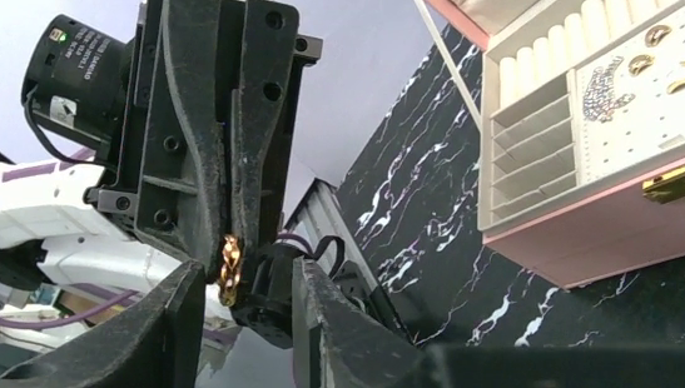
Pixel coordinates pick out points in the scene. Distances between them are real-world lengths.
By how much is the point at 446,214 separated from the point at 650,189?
0.260m

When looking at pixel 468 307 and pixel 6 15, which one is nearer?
pixel 468 307

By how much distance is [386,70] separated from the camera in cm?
78.4

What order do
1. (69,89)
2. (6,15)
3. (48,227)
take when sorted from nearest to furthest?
(69,89)
(48,227)
(6,15)

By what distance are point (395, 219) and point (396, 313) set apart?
0.118m

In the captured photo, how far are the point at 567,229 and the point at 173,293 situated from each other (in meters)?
0.267

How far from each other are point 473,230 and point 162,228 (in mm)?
337

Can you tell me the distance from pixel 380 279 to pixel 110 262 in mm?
272

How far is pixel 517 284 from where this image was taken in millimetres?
421

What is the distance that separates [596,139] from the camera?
31.3cm

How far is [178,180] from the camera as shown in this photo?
0.685 feet

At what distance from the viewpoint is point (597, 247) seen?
1.090ft

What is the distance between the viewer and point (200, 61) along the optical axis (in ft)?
0.655

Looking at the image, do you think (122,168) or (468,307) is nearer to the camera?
(122,168)

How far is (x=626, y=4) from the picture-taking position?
0.363 meters

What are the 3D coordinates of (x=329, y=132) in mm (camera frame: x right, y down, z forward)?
(-21, -91, 803)

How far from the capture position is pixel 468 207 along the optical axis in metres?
0.512

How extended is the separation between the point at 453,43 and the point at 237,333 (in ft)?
1.714

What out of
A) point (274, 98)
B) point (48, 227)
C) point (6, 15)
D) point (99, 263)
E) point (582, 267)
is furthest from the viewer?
point (6, 15)

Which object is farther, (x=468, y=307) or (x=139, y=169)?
(x=468, y=307)

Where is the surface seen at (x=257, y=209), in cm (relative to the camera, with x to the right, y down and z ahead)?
(-2.6, 0.5, 16.3)

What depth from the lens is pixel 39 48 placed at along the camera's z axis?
0.851 ft

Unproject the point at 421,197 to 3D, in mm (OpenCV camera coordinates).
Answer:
(80, 3, 586)
